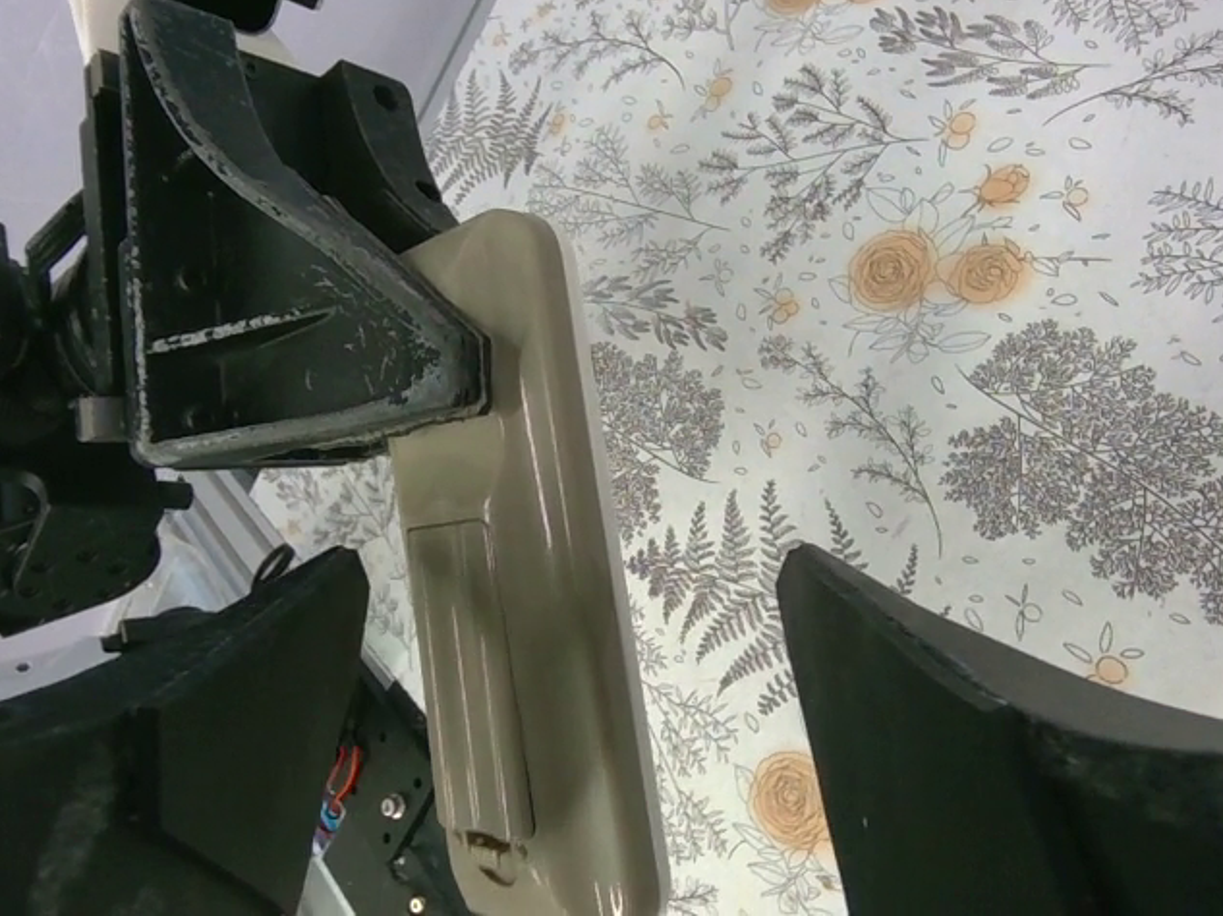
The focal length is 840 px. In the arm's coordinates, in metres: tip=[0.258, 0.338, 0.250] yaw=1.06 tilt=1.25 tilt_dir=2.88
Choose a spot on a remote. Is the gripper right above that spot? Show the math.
Remote: pixel (522, 549)
Spot straight below the gripper: (571, 564)
Offset right in the image ≈ -0.003 m
Offset up in the image ≈ 0.002 m
Image right, in the arm's axes = (cos(yaw), sin(yaw)) = (cos(1.06), sin(1.06)) = (0.489, 0.872)
Image up, in the arm's axes = (-sin(yaw), cos(yaw)) = (-0.872, 0.489)
Move = offset right * image right + offset up * image up = -0.003 * (0.489, 0.872) + 0.002 * (-0.872, 0.489) = (-0.003, -0.002) m
New position = tip + move = (0.258, 0.338) + (-0.003, -0.002) = (0.255, 0.336) m
Length of the move = sqrt((-0.003)^2 + (-0.002)^2) = 0.004 m
Lined up (within 0.02 m)? 0.004 < 0.02, so yes
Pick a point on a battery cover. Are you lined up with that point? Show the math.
Battery cover: pixel (468, 694)
Spot straight below the gripper: (571, 564)
Offset right in the image ≈ -0.017 m
Offset up in the image ≈ -0.022 m
Image right, in the arm's axes = (cos(yaw), sin(yaw)) = (cos(1.06), sin(1.06)) = (0.489, 0.872)
Image up, in the arm's axes = (-sin(yaw), cos(yaw)) = (-0.872, 0.489)
Move = offset right * image right + offset up * image up = -0.017 * (0.489, 0.872) + (-0.022) * (-0.872, 0.489) = (0.011, -0.026) m
New position = tip + move = (0.258, 0.338) + (0.011, -0.026) = (0.269, 0.312) m
Length of the move = sqrt(0.011^2 + (-0.026)^2) = 0.028 m
Lined up (within 0.02 m)? 0.028 >= 0.02, so no
